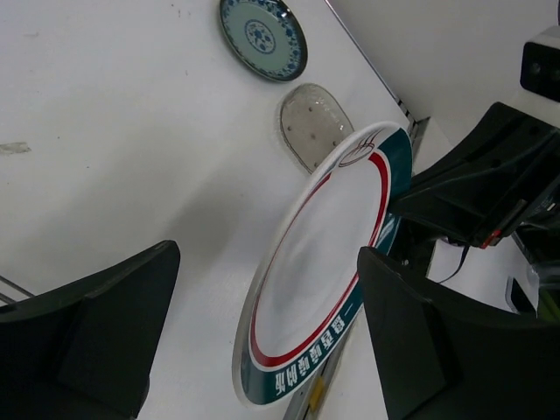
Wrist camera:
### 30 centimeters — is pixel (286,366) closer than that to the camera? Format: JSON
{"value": true}

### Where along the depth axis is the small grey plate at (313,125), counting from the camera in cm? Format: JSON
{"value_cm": 52.5}

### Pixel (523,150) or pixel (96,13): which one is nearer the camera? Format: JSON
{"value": "pixel (523,150)"}

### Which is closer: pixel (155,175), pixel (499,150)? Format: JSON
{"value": "pixel (499,150)"}

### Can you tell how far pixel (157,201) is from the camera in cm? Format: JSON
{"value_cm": 35.3}

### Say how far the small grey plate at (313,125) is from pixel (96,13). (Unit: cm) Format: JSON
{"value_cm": 30.6}

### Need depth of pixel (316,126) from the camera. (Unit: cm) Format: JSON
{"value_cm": 52.7}

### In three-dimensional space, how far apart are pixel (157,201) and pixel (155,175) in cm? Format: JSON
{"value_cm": 2.8}

